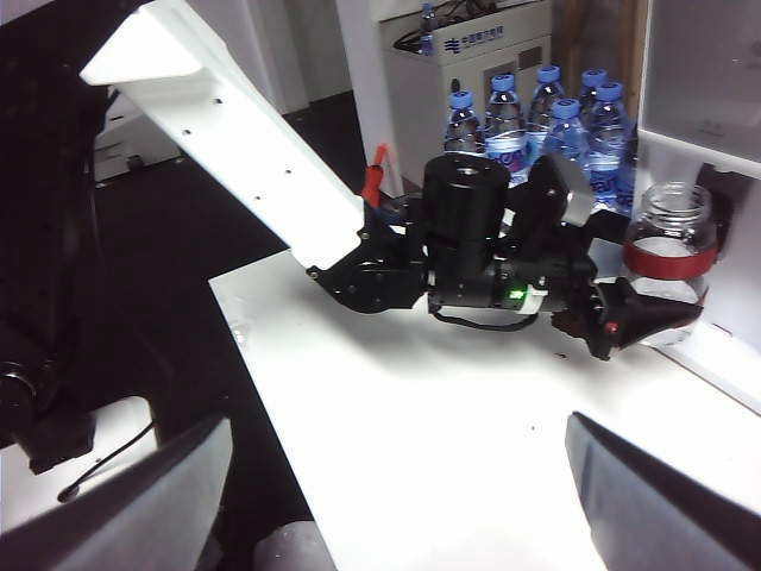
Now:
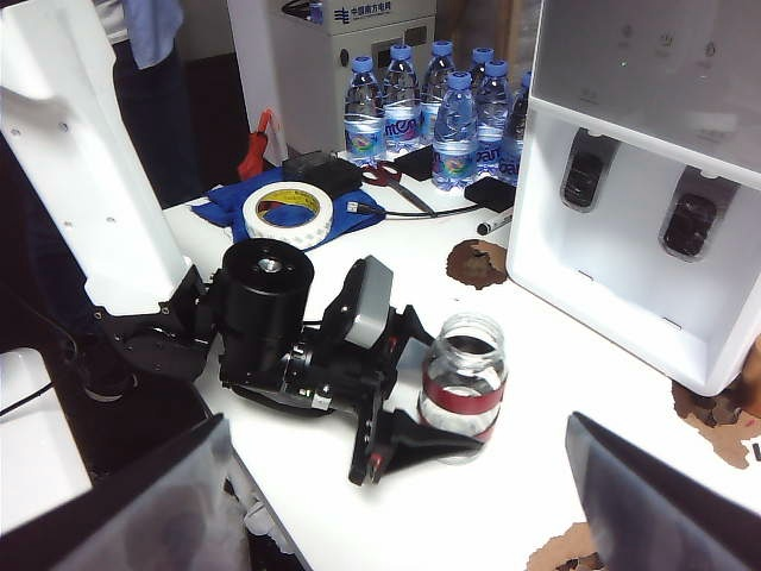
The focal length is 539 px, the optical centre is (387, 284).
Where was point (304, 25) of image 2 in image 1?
[416, 59]
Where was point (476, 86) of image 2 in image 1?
[586, 111]
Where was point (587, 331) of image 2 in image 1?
[723, 397]
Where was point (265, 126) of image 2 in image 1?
[381, 159]
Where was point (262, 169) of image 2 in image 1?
[378, 201]
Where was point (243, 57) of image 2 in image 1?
[359, 94]
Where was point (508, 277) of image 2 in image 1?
hidden
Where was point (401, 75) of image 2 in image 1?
[503, 106]
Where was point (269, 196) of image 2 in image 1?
hidden
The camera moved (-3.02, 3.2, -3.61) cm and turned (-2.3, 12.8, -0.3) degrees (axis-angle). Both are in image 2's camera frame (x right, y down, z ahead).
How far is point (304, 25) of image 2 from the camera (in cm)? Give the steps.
Match in image 1: (416, 59)
Lens distortion: small
With the camera's turn undone = (416, 59) rotated by (2.3, -12.8, 0.3) degrees = (295, 30)
Parallax in x = 295 - 304 = -9 px, too small to triangulate
Depth ~ 195.7 cm
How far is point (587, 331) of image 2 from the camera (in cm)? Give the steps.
Match in image 1: (723, 397)
Lens distortion: small
With the camera's turn undone = (723, 397) rotated by (2.3, -12.8, 0.3) degrees = (572, 366)
Parallax in y = 366 - 331 = 35 px
Pixels from centre = 366 - 284 = 82 px
Depth = (focal length * move down - pixels from centre * move ahead) / parallax = (539 * 3.2 - 82 * (-3.61)) / 35 = (1724.8 - (-296.02)) / 35 = 2020.82 / 35 = 57.7 cm
